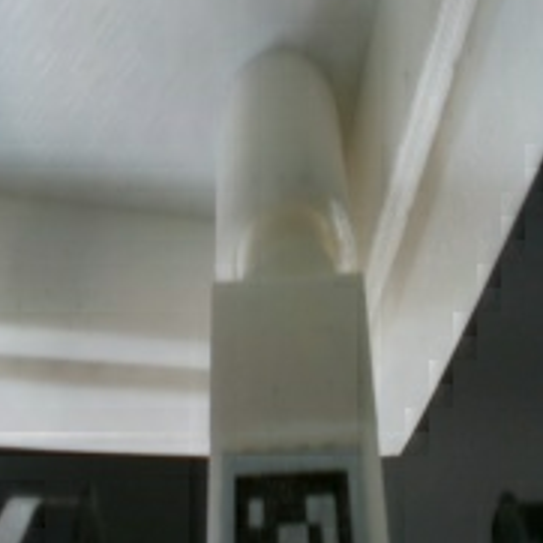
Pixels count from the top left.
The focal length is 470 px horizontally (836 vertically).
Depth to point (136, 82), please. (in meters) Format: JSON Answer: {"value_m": 0.119}
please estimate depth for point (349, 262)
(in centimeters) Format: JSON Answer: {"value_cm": 10.6}
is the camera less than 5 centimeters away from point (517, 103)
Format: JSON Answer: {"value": false}
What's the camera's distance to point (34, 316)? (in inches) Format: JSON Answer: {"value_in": 4.7}
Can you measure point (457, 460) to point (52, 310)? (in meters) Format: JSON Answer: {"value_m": 0.176}
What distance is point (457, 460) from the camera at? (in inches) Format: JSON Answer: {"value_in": 8.6}
